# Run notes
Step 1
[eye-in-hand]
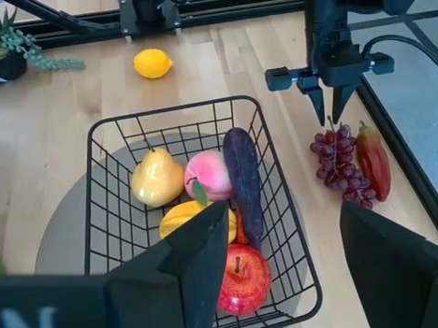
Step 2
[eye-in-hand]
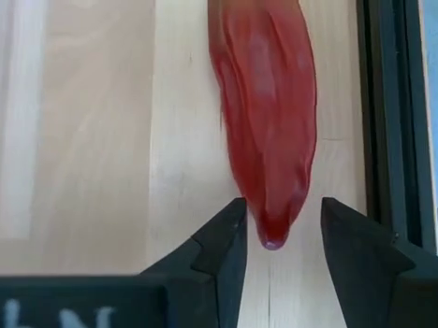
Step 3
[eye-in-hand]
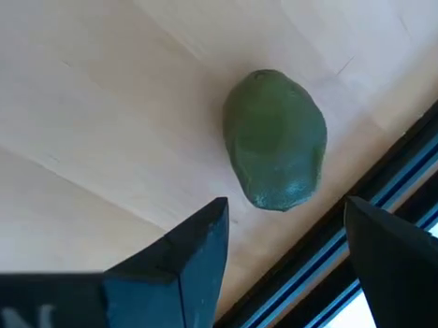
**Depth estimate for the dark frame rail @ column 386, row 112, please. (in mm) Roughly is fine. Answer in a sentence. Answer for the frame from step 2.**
From where the picture was taken, the dark frame rail @ column 386, row 112 is about 136 millimeters away.

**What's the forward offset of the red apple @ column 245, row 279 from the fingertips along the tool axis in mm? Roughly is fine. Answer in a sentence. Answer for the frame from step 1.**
The approach-axis offset between the TCP and the red apple @ column 245, row 279 is 179 millimeters.

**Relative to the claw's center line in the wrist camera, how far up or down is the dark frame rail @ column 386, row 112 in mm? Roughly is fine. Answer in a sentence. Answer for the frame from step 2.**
Measured in the wrist cam image, the dark frame rail @ column 386, row 112's vertical distance from the end effector's aim line is 31 millimeters up.

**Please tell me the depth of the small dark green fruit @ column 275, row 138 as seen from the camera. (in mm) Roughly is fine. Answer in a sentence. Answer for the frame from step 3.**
From the look of it, the small dark green fruit @ column 275, row 138 is 136 millimeters from the camera.

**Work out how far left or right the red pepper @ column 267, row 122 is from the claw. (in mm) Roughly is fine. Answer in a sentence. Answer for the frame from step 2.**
Measured left/right from the fingertips, the red pepper @ column 267, row 122 sits 4 millimeters left.

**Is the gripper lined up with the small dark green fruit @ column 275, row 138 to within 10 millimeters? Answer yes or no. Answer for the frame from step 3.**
no

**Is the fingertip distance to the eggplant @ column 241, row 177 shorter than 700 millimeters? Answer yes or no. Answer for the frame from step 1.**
yes

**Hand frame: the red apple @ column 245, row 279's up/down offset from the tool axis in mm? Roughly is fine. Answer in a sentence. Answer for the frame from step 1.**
Viewed through the wrist-mounted camera, the red apple @ column 245, row 279 is displaced vertically from the gripper's boresight by 182 millimeters down.

